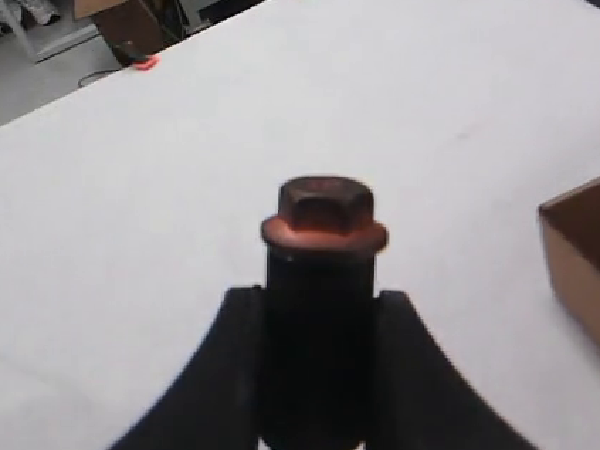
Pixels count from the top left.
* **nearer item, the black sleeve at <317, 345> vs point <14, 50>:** The black sleeve at <317, 345>
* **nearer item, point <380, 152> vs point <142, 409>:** Point <142, 409>
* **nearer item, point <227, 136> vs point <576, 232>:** Point <576, 232>
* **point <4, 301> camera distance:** 44 cm
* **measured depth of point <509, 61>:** 46 cm
